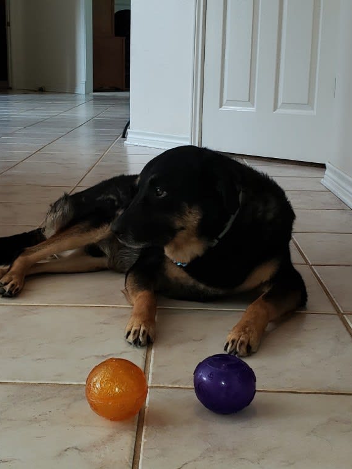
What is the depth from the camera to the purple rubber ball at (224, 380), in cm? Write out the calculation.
Edges: (193, 384), (256, 384)
True size parallel to the image plane ≈ 11.7 cm
Size in pixels = 256 - 193 = 63 px
Focal length ≈ 650 px
Distance = focal length × true size / size in pixels = 650 × 11.7 / 63 = 120.7 cm
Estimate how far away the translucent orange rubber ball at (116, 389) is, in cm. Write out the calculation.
Edges: (116, 358), (116, 421)
True size parallel to the image plane ≈ 11.5 cm
Size in pixels = 421 - 358 = 63 px
Distance = focal length × true size / size in pixels = 650 × 11.5 / 63 = 118.7 cm
